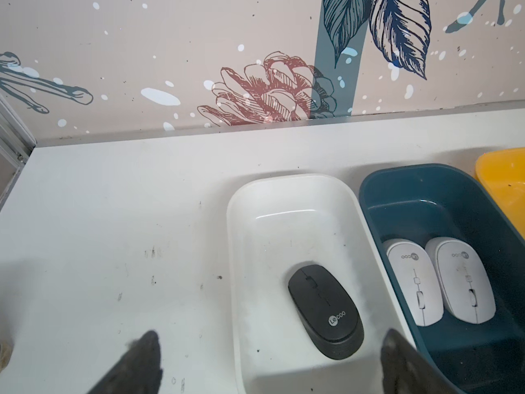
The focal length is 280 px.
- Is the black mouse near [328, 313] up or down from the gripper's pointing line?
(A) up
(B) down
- B
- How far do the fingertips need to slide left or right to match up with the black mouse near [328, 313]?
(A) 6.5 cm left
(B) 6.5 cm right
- B
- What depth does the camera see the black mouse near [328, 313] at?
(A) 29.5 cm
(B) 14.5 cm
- A
